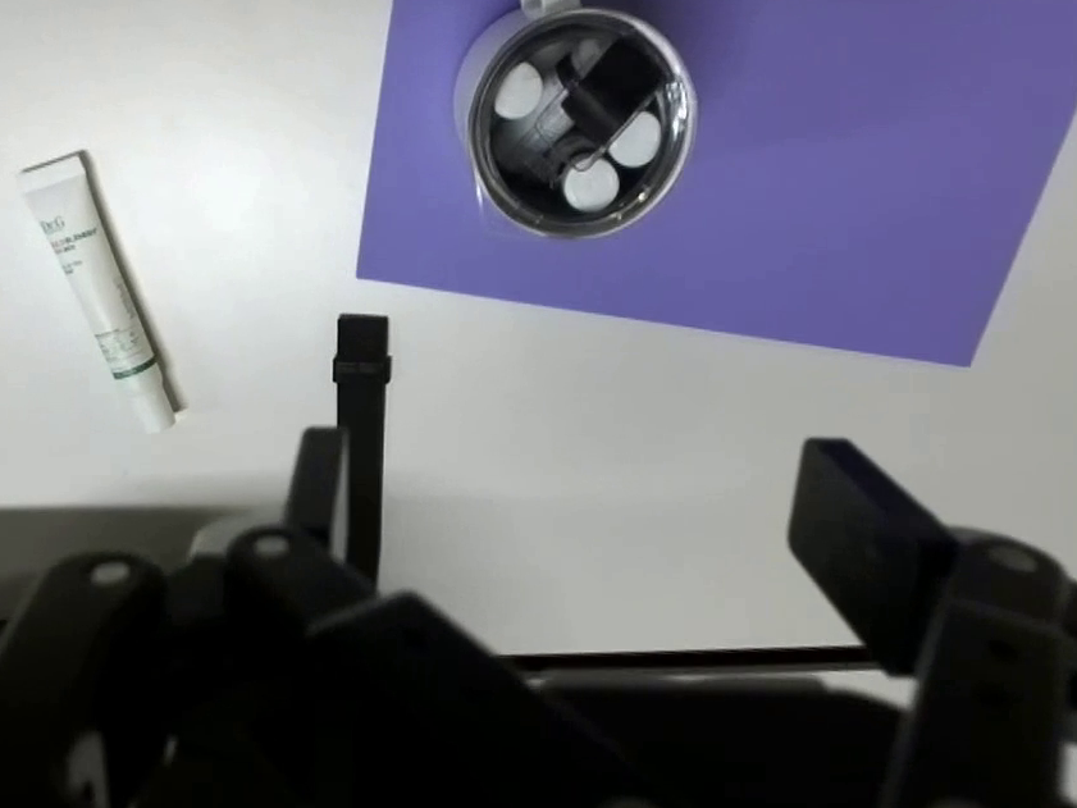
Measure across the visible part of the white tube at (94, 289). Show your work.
Physical span ≈ 14.1 cm
Edge pixels: (47, 163), (147, 431)
Span in pixels = √((147 − 47)² + (431 − 163)²) = 286 px
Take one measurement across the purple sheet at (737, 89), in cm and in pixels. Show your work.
Physical span ≈ 32.9 cm
Edge pixels: (388, 40), (1064, 135)
Span in pixels = √((1064 − 388)² + (135 − 40)²) = 683 px
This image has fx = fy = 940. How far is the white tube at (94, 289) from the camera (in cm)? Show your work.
Distance from the camera = focal length × physical span / span in pixels = 940 × 14.1 / 286 = 46.3 cm
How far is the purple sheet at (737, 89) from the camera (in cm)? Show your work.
Distance from the camera = focal length × physical span / span in pixels = 940 × 32.9 / 683 = 45.3 cm
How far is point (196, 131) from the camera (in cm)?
44.9
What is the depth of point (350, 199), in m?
0.46
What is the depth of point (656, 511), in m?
0.54
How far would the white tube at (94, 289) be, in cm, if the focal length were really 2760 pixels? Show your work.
Distance from the camera = focal length × physical span / span in pixels = 2760 × 14.1 / 286 = 136.1 cm
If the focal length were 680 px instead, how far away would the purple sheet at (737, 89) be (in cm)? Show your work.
Distance from the camera = focal length × physical span / span in pixels = 680 × 32.9 / 683 = 32.8 cm
